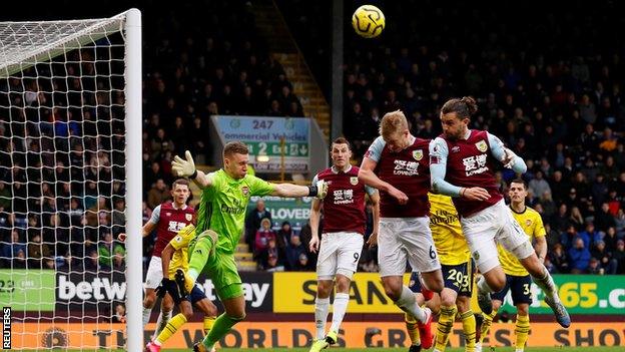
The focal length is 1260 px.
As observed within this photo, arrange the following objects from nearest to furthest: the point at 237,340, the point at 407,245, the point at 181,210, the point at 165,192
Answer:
the point at 407,245, the point at 181,210, the point at 237,340, the point at 165,192

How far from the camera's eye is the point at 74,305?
20.1 m

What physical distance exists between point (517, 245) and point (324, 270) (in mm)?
2958

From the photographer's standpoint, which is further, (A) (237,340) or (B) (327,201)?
(A) (237,340)

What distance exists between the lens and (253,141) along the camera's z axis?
28.2 m

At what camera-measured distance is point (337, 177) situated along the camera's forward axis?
15180mm

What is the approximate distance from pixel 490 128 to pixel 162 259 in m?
15.4

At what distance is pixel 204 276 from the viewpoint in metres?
21.0

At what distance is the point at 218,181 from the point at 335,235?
3130mm

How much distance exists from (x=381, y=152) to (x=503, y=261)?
384cm

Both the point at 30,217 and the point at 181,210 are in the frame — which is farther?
the point at 30,217

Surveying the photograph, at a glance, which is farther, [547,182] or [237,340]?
[547,182]

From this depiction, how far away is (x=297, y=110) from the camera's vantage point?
29.0 metres

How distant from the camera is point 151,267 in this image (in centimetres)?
1652

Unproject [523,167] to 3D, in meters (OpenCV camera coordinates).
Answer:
(2.03, -0.08, 12.12)

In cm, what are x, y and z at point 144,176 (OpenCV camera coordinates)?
(-328, 0, 2453)

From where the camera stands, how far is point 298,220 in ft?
87.9

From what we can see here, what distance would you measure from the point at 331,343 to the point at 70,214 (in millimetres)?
5003

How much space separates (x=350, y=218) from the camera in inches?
592

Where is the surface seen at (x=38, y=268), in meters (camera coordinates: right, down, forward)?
(-4.04, 1.36, 18.52)

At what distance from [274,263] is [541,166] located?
25.5ft

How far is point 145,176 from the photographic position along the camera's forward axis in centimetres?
2462

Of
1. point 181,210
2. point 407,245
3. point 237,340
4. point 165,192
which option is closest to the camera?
point 407,245
